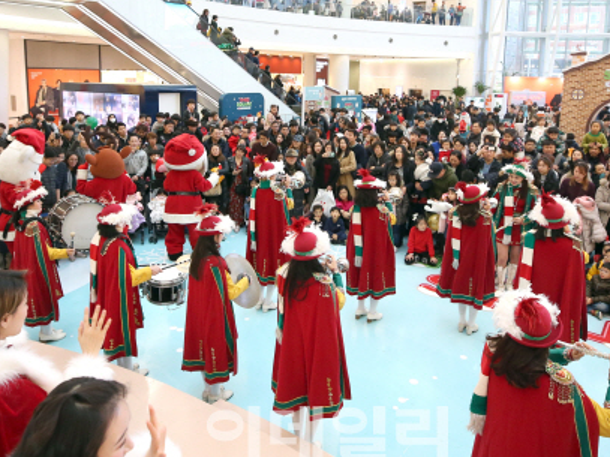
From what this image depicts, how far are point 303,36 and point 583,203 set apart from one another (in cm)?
1813

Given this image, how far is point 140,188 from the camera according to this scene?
8.50 meters

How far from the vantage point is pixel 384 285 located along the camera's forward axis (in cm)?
595

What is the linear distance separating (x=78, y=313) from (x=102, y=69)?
17074 mm

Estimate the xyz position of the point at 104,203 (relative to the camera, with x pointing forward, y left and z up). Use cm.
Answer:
(630, 222, 29)

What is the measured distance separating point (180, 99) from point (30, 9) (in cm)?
423

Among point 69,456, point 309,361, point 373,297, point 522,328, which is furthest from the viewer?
point 373,297

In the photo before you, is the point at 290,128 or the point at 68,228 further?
the point at 290,128

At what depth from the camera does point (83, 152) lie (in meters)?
8.47

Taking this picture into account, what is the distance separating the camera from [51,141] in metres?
7.89

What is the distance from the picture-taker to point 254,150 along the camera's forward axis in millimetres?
8751

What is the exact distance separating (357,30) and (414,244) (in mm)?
18060

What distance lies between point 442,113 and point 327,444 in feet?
55.9

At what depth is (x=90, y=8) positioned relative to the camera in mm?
13278

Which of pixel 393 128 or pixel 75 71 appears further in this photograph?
pixel 75 71

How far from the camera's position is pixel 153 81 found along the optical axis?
21130 millimetres

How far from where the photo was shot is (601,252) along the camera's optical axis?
663 centimetres

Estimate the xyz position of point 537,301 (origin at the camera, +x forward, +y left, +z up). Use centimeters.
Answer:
(230, -96, -30)

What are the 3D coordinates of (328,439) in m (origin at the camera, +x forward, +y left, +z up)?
(4.05, -0.18, -1.50)

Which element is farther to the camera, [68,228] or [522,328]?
[68,228]

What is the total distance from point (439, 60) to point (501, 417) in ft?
97.6

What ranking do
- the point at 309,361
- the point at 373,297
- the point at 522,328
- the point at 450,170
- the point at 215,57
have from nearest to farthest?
the point at 522,328, the point at 309,361, the point at 373,297, the point at 450,170, the point at 215,57

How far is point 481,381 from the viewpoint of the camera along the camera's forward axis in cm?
242
